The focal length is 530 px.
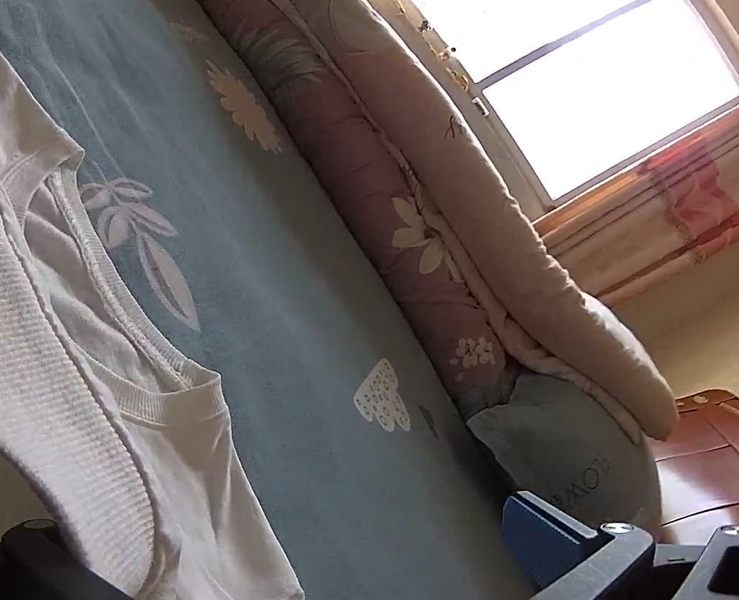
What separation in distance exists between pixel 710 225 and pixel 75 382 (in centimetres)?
249.8

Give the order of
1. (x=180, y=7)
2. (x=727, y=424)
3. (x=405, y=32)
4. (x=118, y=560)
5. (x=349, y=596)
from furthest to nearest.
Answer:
(x=405, y=32)
(x=727, y=424)
(x=180, y=7)
(x=349, y=596)
(x=118, y=560)

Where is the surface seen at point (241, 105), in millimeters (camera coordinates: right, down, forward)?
(-154, -245, 626)

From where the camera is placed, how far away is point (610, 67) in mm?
2194

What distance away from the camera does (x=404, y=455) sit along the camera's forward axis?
470 millimetres

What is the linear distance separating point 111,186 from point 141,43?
0.246m

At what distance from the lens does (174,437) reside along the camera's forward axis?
229 millimetres

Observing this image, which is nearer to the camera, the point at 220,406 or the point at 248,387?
the point at 220,406

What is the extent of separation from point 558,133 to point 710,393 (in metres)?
1.393

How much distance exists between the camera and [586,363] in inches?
29.76

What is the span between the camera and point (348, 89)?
2.550ft

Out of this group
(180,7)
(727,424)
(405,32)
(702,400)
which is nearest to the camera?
(180,7)

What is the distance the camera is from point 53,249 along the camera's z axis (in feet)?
0.731

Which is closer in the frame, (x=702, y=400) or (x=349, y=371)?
(x=349, y=371)

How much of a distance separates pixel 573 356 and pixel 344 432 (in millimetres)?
491

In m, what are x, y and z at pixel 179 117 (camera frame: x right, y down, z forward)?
(-0.167, -0.169, 0.446)

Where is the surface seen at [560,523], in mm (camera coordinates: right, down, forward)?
(42, 47, 104)

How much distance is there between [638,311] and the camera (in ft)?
7.199

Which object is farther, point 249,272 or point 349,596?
point 249,272

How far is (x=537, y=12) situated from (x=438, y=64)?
0.583 metres

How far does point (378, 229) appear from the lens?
2.470 feet

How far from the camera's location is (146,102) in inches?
15.96

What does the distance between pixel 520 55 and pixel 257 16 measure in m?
1.886
